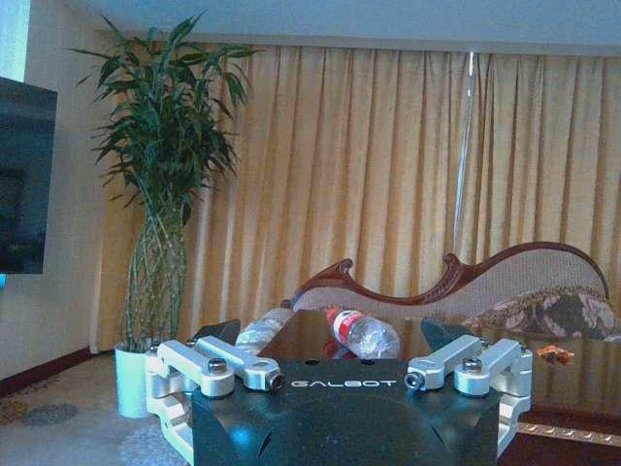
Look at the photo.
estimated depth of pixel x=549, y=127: 2542 mm
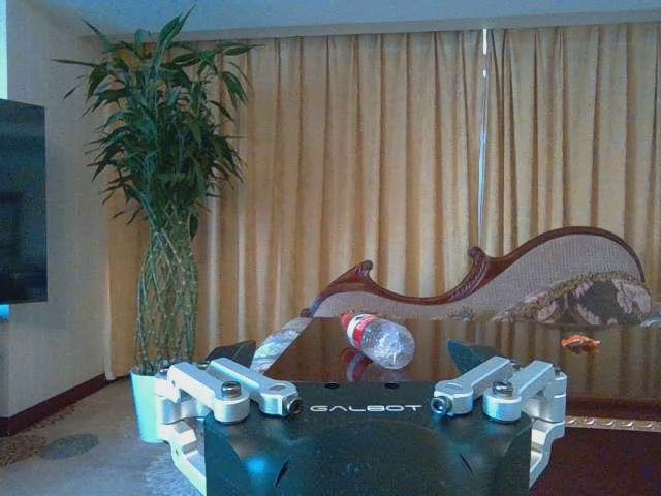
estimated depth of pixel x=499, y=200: 2545 mm
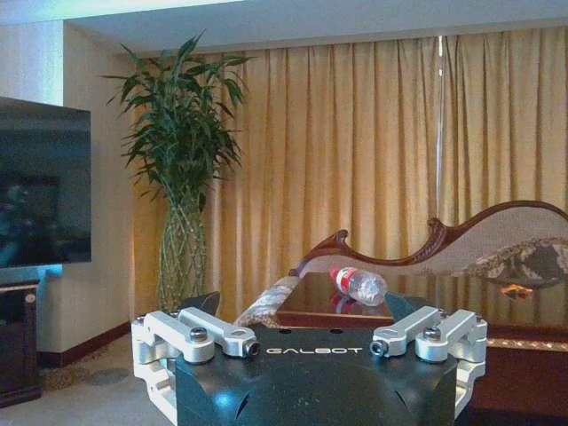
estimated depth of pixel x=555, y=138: 2507 mm
